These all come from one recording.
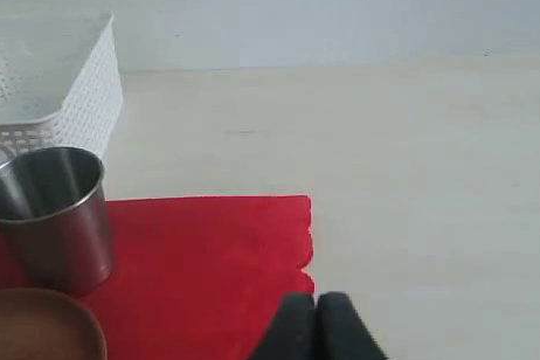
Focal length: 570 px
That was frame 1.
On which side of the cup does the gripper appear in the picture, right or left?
right
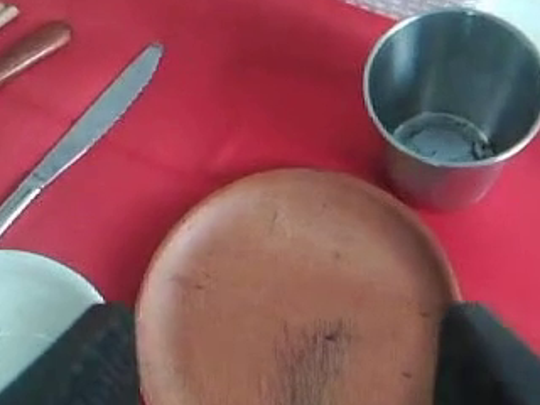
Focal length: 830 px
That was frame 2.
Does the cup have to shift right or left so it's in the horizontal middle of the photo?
left
